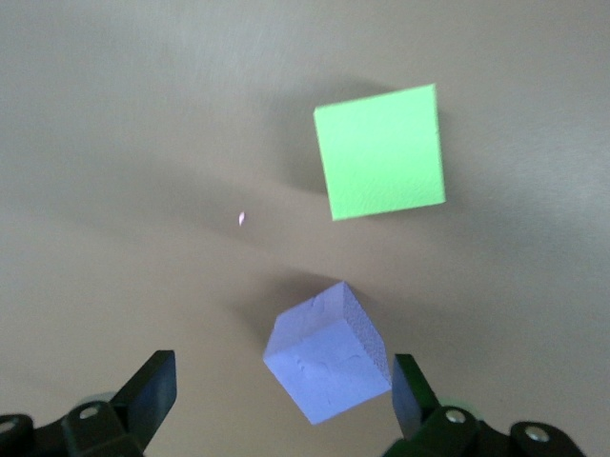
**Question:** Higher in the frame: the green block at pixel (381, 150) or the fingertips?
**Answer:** In the frame, the green block at pixel (381, 150) appears higher than the fingertips.

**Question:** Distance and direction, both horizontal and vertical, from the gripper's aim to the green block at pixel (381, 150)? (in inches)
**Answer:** Just 2 in to the right and 4 in up.

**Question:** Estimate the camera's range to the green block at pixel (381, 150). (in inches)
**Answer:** 8 in from the camera.

